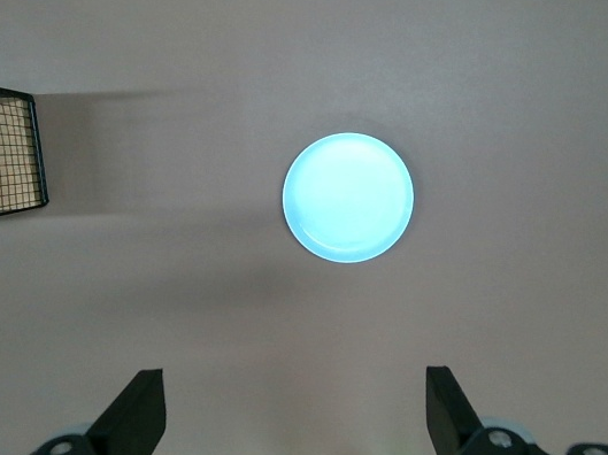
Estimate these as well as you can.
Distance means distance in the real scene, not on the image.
[INFO] d(the spot at pixel (228, 109), the spot at pixel (403, 341)): 16.9 in.
[INFO] the spot at pixel (228, 109) distance to camera: 24.5 in.
[INFO] the spot at pixel (403, 341) range from camera: 26.5 in.
